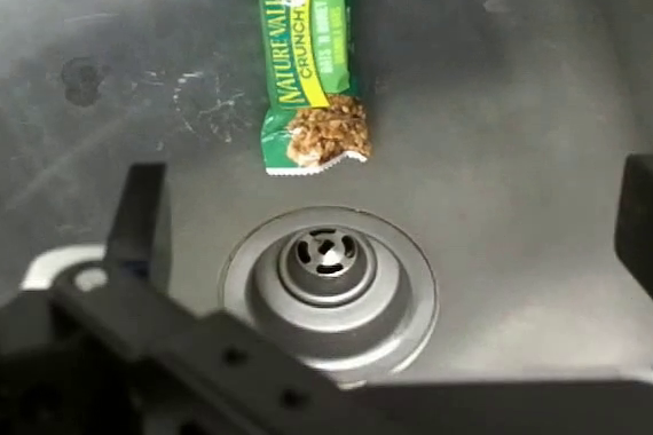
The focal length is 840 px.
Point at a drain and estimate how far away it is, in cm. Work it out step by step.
Location: (328, 275)
Edge pixels: (253, 232), (424, 341)
Span in the image = √((424 - 253)² + (341 - 232)²) = 203 px
Physical span ≈ 11.4 cm
Depth = focal length · physical span / span in the image = 840 · 11.4 / 203 = 47.2 cm
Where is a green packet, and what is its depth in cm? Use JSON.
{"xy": [313, 135], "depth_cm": 38.5}
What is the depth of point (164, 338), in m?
0.096
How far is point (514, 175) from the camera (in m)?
0.407
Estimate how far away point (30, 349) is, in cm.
10.7
